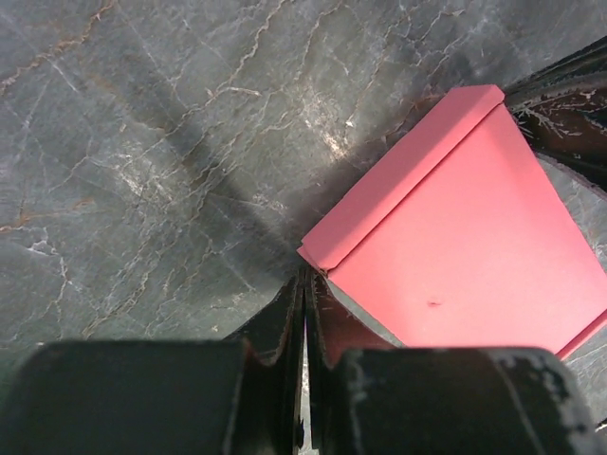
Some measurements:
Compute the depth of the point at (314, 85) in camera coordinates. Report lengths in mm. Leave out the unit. 126
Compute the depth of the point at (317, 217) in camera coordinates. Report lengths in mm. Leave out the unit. 144
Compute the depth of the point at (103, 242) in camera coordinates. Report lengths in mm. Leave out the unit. 128
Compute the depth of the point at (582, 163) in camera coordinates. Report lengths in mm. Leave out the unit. 120
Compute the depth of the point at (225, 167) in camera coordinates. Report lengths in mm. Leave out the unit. 129
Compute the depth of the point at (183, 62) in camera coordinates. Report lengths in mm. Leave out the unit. 115
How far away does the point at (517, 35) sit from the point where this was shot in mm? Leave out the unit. 137
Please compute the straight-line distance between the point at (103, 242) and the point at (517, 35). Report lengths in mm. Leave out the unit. 168
